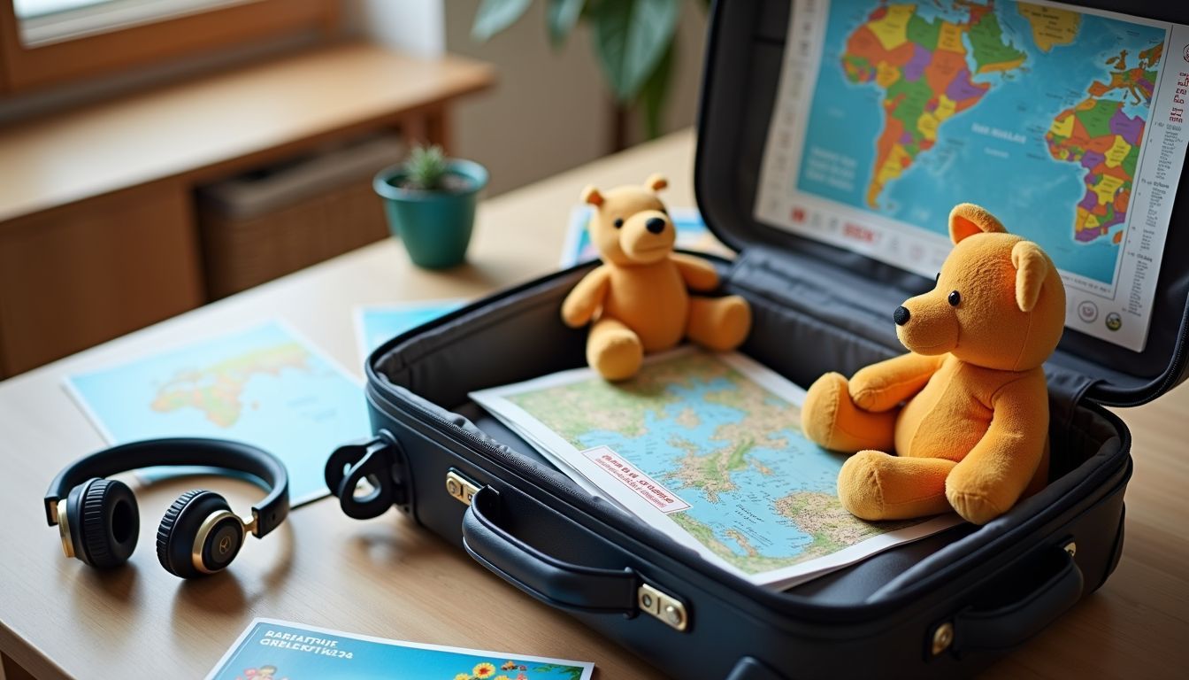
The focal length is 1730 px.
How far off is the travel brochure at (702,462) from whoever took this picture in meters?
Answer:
Maybe 1.25 m.
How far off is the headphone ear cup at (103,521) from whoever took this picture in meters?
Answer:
Maybe 1.17 m.
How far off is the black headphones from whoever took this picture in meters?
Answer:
Maybe 1.16 m.
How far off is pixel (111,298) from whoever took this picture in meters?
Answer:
Maybe 1.98 m.
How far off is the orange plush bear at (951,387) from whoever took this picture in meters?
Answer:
Maybe 1.18 m.
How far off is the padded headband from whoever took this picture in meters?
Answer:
Maybe 1.31 m.
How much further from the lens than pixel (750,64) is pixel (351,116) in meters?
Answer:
The gap is 0.68 m.
